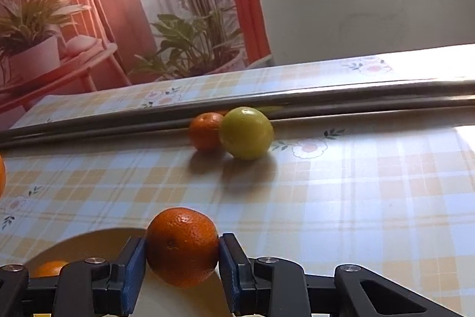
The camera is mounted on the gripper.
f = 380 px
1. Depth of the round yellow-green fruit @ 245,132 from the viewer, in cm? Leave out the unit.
31.5
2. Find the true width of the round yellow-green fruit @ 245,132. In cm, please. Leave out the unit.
4.7
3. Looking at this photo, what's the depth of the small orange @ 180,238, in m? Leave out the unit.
0.134
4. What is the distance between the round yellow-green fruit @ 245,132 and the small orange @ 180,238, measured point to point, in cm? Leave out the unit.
19.5
